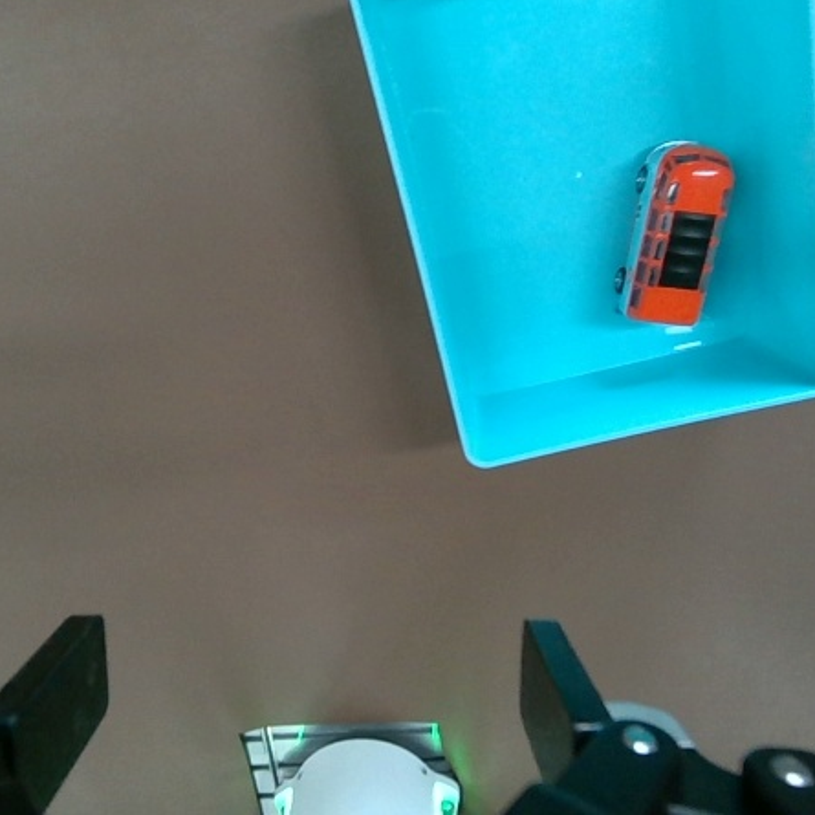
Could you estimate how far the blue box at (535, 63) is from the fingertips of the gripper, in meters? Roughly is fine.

The gap is 0.44 m.

